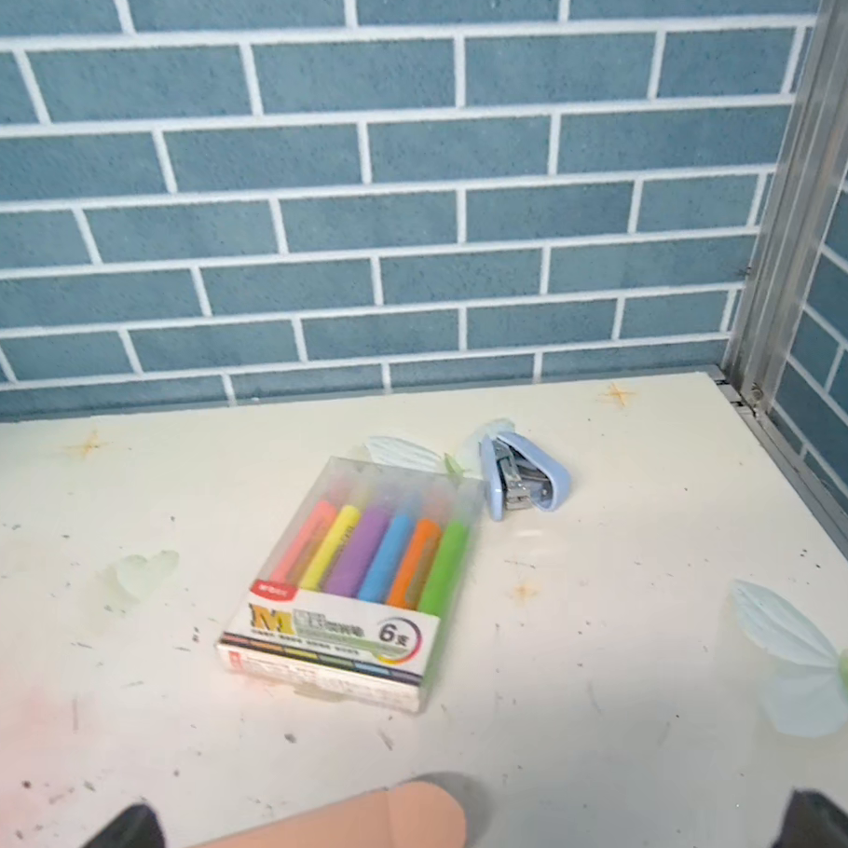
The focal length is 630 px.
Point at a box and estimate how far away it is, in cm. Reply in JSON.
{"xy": [339, 621], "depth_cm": 30.5}
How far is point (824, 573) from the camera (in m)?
0.352
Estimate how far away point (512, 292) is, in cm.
48.9
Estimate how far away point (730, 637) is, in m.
0.320
